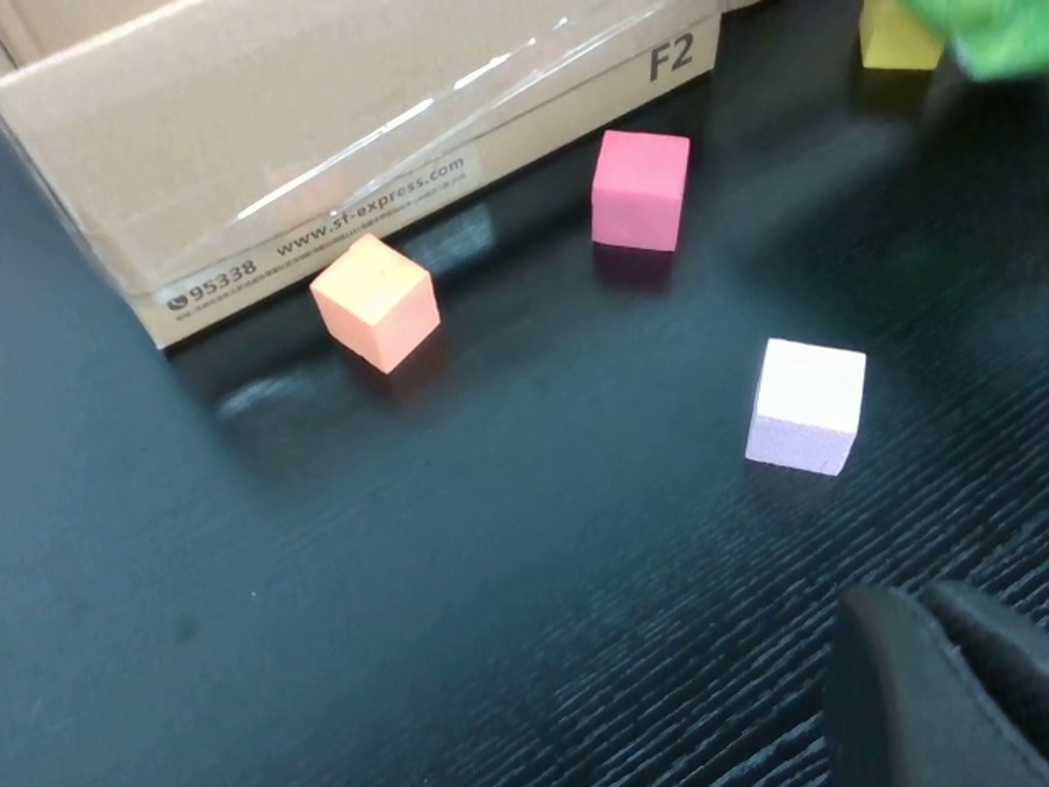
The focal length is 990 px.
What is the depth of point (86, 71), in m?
0.33
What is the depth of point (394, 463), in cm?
41.0
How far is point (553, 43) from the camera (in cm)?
43.3
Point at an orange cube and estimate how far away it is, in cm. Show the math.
Position in the image: (377, 302)
Opposite edges: (337, 261), (420, 344)
Span in pixels = √((420 − 337)² + (344 − 261)²) = 117 px
Physical span ≈ 5.0 cm
Depth = focal length × physical span ÷ span in pixels = 990 × 5.0 ÷ 117 = 42.3 cm
